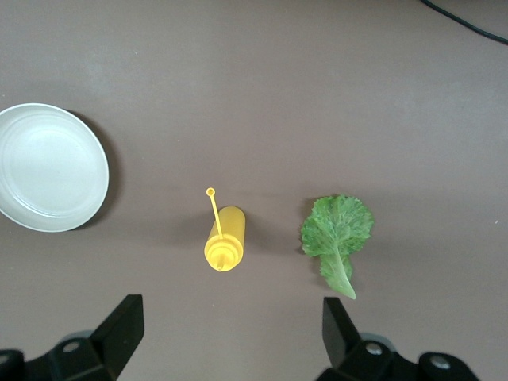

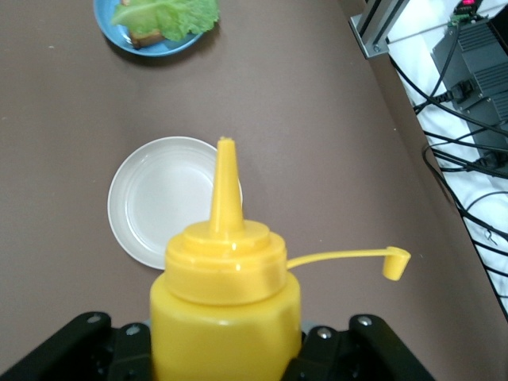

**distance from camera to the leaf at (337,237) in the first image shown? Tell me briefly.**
The leaf at (337,237) in the first image shown sits about 0.500 m away.

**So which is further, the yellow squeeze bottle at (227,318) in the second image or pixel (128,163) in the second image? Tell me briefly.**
That's pixel (128,163) in the second image.

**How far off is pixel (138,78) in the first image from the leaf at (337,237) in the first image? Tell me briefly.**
~0.397 m

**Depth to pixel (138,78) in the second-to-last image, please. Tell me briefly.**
The depth is 0.463 m.

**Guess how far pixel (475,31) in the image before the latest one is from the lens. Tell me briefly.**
The depth is 0.454 m.

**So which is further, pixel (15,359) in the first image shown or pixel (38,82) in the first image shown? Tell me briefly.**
Pixel (38,82) in the first image shown is further.

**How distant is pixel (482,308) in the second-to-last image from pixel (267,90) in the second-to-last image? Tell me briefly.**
~0.546 m

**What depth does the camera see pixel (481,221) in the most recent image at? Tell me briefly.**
Roughly 0.473 m from the viewpoint.

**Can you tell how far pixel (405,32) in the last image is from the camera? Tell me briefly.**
That's 0.531 m.

